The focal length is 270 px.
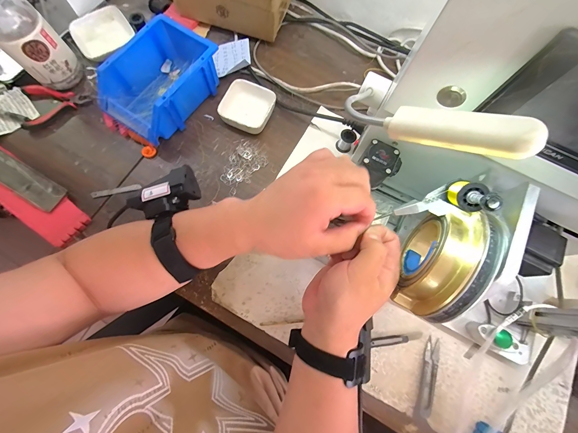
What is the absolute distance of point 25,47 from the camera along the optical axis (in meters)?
0.405

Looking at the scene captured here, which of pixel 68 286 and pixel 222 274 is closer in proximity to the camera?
pixel 68 286

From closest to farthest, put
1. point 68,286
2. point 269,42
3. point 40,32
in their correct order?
point 68,286 < point 40,32 < point 269,42

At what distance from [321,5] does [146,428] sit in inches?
27.29

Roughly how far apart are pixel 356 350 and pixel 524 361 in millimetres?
293

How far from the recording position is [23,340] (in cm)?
22.1

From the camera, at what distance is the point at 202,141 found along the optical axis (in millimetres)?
472

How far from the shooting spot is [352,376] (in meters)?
0.267

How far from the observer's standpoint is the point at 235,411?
329mm

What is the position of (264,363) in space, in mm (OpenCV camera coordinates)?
(-40, 238, 435)

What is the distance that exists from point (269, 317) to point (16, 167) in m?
0.460

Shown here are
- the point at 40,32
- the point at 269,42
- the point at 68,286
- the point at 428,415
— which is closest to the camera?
the point at 68,286

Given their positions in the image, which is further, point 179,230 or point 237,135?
point 237,135

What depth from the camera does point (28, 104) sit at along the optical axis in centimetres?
47.9

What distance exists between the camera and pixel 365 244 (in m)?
0.265

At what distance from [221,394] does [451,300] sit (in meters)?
0.289

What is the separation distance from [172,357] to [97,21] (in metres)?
0.631

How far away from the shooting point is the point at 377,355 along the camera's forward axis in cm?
39.2

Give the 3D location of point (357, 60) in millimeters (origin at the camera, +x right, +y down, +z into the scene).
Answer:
(135, -306, 529)

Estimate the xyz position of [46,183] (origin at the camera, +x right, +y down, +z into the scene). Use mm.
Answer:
(-379, -51, 422)

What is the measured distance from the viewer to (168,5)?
0.546 meters

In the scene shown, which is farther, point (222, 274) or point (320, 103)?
point (320, 103)

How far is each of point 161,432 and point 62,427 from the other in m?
0.097
